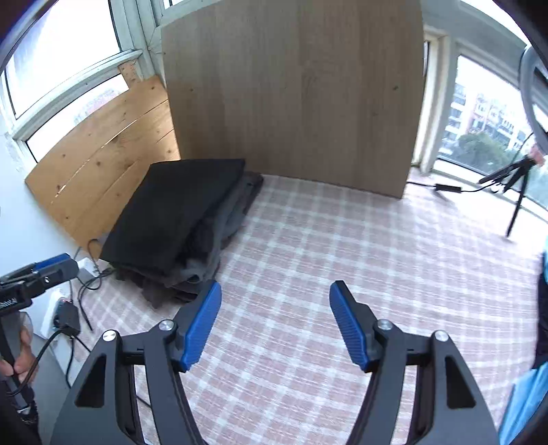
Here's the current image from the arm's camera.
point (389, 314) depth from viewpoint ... 0.236 metres
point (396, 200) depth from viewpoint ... 0.364 metres
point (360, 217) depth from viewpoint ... 0.349 metres
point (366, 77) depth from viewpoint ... 0.262 metres
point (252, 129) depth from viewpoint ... 0.407 metres
